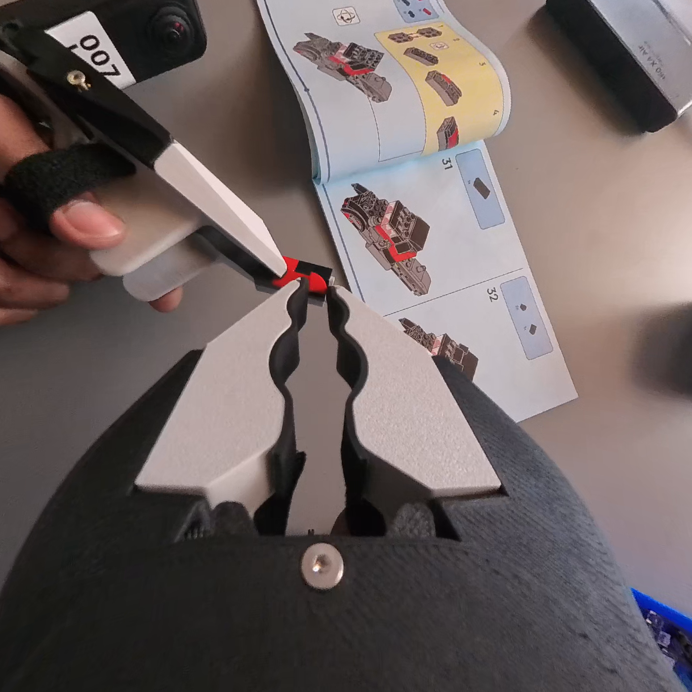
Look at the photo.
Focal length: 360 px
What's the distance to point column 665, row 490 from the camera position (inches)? Roughly 10.7 inches.
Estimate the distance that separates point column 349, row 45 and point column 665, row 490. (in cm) Roughly 36.9 centimetres.
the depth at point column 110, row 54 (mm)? Roughly 169 millimetres.
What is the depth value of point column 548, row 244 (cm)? Roughly 26.0 centimetres.
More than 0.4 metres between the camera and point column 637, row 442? No.
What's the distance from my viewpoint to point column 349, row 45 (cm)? Roughly 22.1 centimetres.
